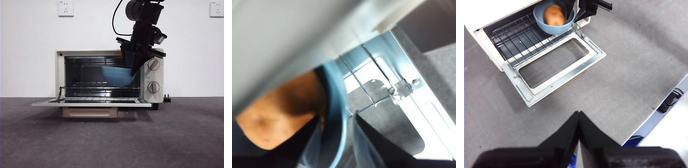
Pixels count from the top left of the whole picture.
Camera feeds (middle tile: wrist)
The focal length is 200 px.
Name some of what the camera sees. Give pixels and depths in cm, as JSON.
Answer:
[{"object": "potato", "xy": [278, 111], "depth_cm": 13.3}]

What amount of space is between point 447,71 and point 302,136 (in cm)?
17.6

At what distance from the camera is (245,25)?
84 millimetres

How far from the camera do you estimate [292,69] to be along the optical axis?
10.6 centimetres

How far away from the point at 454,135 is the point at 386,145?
0.416 feet

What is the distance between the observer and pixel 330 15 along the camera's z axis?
7.9 cm

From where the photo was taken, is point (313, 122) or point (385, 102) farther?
point (385, 102)

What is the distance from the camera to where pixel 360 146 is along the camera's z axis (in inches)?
4.26

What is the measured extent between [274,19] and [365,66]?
0.13 m

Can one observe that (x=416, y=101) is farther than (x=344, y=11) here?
Yes

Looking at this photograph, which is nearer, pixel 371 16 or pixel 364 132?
pixel 371 16

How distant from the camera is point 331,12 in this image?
3.07 inches

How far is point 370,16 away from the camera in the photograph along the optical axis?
0.08 meters

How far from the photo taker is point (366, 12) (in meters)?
0.08

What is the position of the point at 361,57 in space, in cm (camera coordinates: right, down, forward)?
(1.8, -2.7, 20.1)

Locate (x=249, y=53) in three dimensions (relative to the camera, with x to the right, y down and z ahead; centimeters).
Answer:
(-4.4, -1.4, 9.1)

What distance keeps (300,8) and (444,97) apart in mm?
196

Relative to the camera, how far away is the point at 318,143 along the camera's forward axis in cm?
11.5
